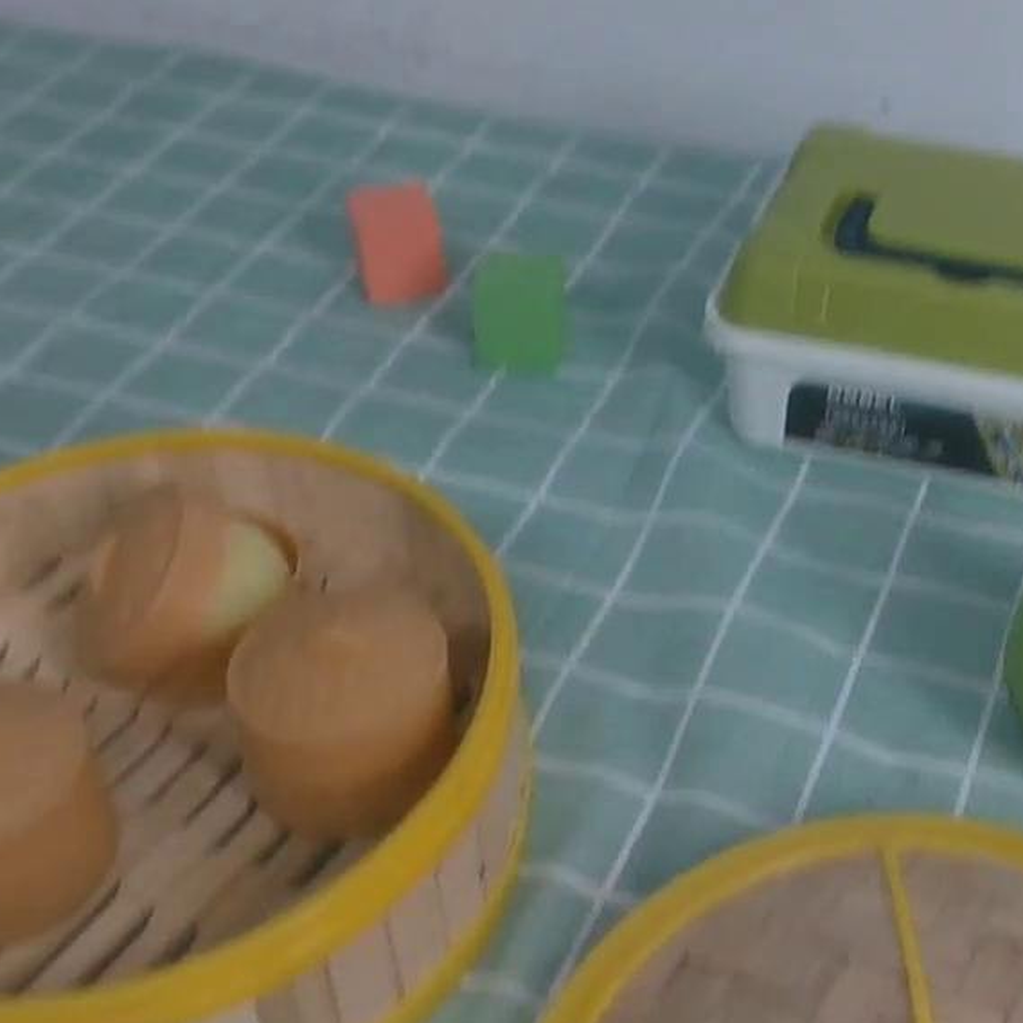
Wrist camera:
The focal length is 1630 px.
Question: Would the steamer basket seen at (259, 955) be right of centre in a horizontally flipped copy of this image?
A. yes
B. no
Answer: A. yes

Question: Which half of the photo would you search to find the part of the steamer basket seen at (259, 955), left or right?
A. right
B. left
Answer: B. left

